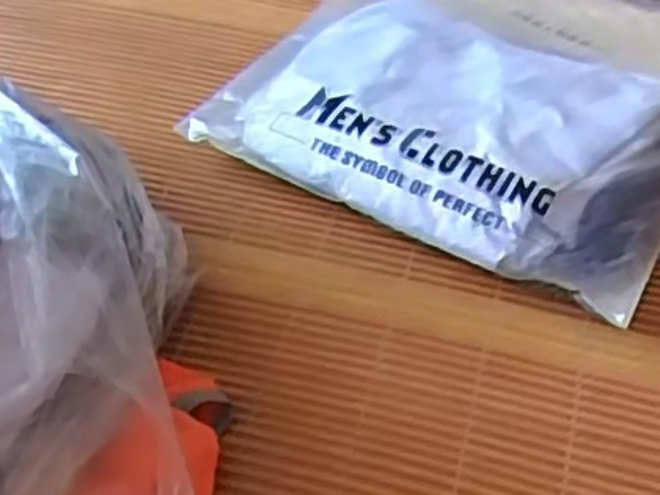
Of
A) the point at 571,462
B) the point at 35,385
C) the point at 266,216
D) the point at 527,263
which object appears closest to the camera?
the point at 35,385

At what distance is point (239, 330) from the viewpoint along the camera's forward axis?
1.997 feet

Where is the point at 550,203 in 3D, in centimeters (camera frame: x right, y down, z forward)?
(15.1, -3.0, 61.7)

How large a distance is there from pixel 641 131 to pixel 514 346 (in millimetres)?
217

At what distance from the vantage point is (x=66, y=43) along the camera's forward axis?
2.762 feet

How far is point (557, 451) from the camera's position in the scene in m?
0.549

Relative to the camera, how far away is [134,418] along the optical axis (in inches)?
18.70

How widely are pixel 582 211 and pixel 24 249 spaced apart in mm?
364

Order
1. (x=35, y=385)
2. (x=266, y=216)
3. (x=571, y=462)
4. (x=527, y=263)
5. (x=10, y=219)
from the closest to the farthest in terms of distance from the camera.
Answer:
1. (x=35, y=385)
2. (x=10, y=219)
3. (x=571, y=462)
4. (x=527, y=263)
5. (x=266, y=216)

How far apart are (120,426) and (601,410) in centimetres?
29.3

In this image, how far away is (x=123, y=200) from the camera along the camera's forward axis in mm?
555

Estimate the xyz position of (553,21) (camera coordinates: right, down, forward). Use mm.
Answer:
(206, -208, 823)

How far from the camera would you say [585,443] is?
552 millimetres

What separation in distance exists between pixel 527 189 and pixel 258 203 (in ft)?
0.659

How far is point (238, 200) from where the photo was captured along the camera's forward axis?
68.7 cm

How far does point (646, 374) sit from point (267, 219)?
28.7 cm

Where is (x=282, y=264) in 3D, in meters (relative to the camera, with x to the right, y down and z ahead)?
(-0.034, 0.012, 0.647)

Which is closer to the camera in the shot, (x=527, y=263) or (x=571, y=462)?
(x=571, y=462)

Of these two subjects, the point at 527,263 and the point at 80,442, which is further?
the point at 527,263

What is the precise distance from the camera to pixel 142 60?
2.687ft

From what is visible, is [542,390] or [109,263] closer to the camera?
[109,263]

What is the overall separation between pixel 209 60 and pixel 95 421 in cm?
42.8

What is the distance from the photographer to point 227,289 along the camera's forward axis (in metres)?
0.632
